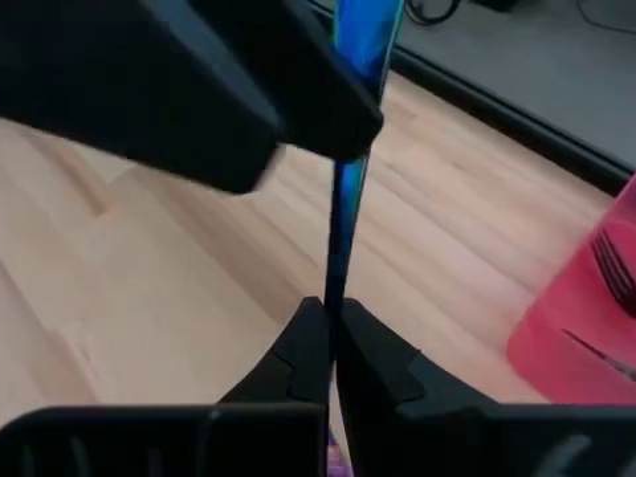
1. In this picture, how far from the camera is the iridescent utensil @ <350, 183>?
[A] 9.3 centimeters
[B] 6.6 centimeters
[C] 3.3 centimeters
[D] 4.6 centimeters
A
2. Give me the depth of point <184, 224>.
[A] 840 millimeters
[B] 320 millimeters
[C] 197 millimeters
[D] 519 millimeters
B
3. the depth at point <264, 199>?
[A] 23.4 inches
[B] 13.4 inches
B
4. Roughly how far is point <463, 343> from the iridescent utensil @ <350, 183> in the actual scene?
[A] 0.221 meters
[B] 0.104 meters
A
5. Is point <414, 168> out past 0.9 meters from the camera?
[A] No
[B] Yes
A
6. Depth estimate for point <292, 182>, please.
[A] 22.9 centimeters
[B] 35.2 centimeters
B
